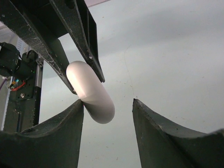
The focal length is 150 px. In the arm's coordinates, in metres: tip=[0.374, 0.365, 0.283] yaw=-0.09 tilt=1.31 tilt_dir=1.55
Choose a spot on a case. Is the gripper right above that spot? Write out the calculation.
Case: at (90, 92)
Going straight down, the gripper lands at: (108, 102)
Offset right in the image ≈ -0.010 m
Offset up in the image ≈ 0.003 m
Image right, in the arm's axes = (cos(yaw), sin(yaw)) = (cos(-0.09), sin(-0.09)) = (0.996, -0.090)
Image up, in the arm's axes = (-sin(yaw), cos(yaw)) = (0.090, 0.996)
Move = offset right × image right + offset up × image up = -0.010 × (0.996, -0.090) + 0.003 × (0.090, 0.996) = (-0.010, 0.004) m
New position = tip + move = (0.374, 0.365) + (-0.010, 0.004) = (0.364, 0.369) m
Length of the move = √((-0.010)² + 0.004²) = 0.011 m
Lined up (within 0.02 m)? 0.011 < 0.02, so yes
